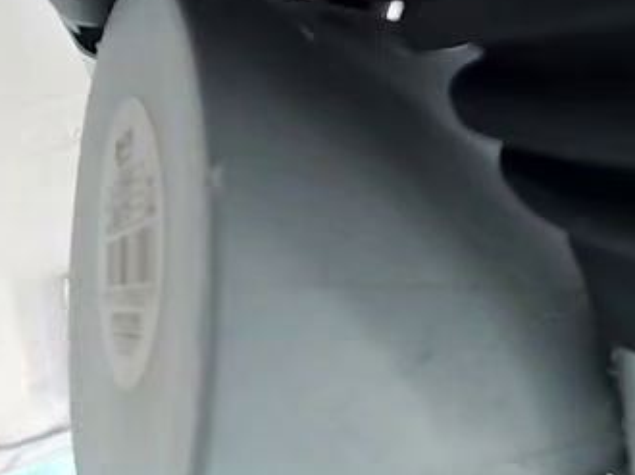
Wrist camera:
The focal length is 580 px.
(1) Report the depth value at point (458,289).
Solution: 71 millimetres
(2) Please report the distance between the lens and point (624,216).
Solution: 58 millimetres
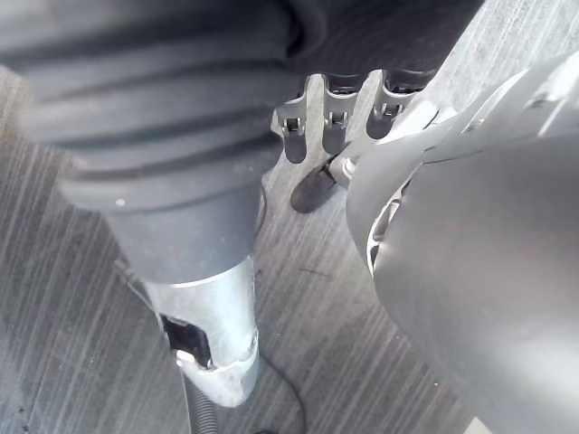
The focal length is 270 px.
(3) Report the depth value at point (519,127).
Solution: 85 millimetres
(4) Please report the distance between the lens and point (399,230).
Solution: 126 millimetres
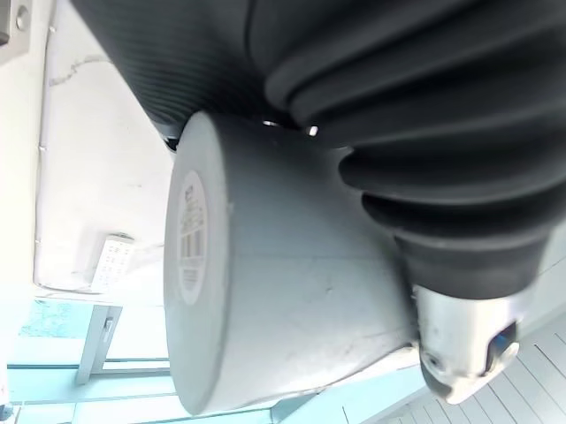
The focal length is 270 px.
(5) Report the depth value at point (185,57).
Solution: 70 millimetres
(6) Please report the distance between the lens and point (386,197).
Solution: 65 millimetres
